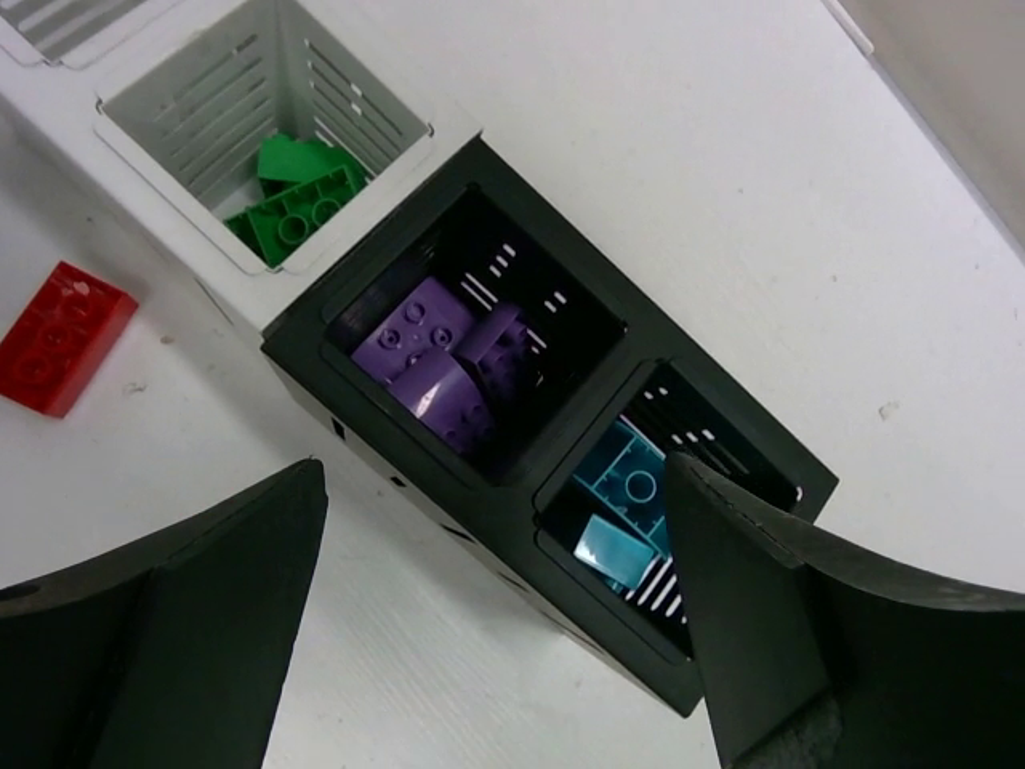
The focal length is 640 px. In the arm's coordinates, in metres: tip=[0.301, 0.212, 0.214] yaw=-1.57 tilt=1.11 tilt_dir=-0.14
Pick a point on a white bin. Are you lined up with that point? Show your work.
White bin: pixel (409, 144)
Where the gripper would land if lowered vertically: (452, 487)
Gap right in the image ≈ -0.016 m
Gap up in the image ≈ 0.129 m
Image right, in the arm's axes = (cos(yaw), sin(yaw)) = (cos(-1.57), sin(-1.57)) = (0.001, -1.000)
Image up, in the arm's axes = (-sin(yaw), cos(yaw)) = (1.000, 0.001)
Move = gap right × image right + gap up × image up = -0.016 × (0.001, -1.000) + 0.129 × (1.000, 0.001) = (0.129, 0.016) m
New position = tip + move = (0.301, 0.212) + (0.129, 0.016) = (0.430, 0.228) m
Length of the move = √(0.129² + 0.016²) = 0.130 m
Lined up (within 0.02 m)? 0.130 ≥ 0.02, so no
